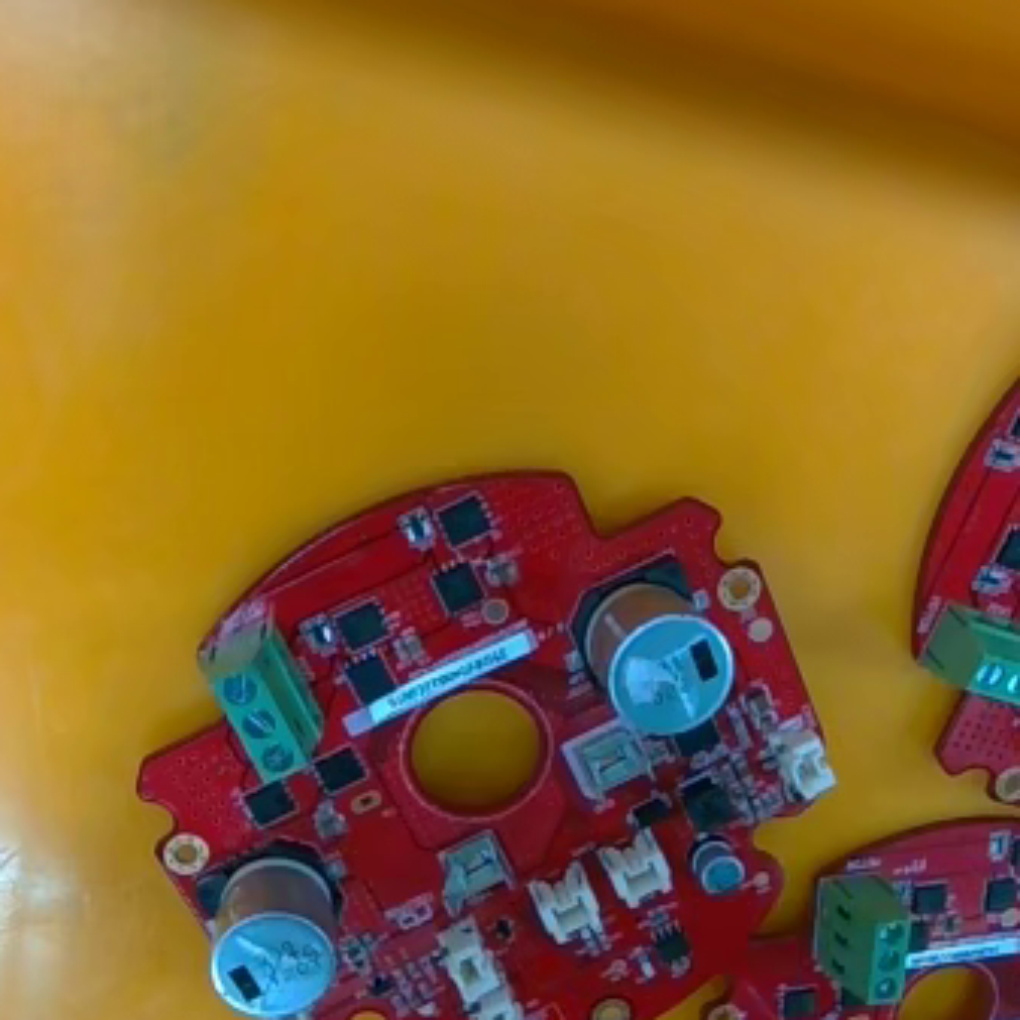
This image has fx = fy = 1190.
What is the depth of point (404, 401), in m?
0.150
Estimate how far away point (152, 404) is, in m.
0.144
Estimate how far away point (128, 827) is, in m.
0.170
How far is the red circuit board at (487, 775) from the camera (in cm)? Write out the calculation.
True size ≈ 9.4 cm
Endpoints: (190, 905), (789, 643)
Size in the image = √((789 - 190)² + (905 - 643)²) = 654 px
Depth = focal length · true size / size in the image = 1190 · 9.4 / 654 = 17.1 cm
